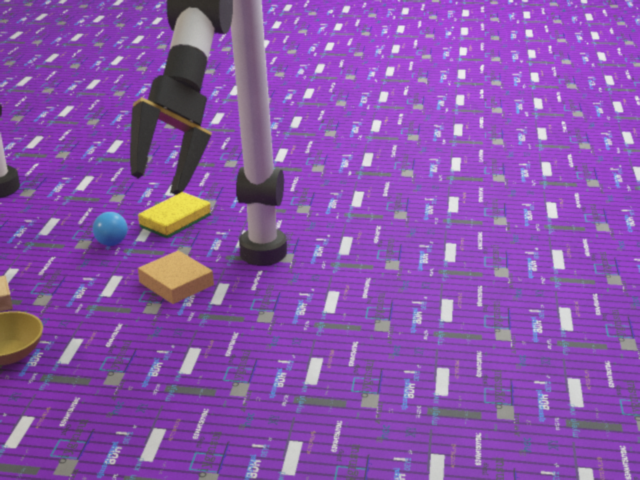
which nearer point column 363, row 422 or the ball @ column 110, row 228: point column 363, row 422
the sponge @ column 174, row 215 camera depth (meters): 1.7
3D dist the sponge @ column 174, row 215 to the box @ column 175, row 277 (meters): 0.2
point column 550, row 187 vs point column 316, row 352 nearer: point column 316, row 352
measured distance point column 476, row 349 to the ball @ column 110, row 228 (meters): 0.6
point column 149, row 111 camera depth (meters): 1.1
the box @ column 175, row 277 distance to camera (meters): 1.5
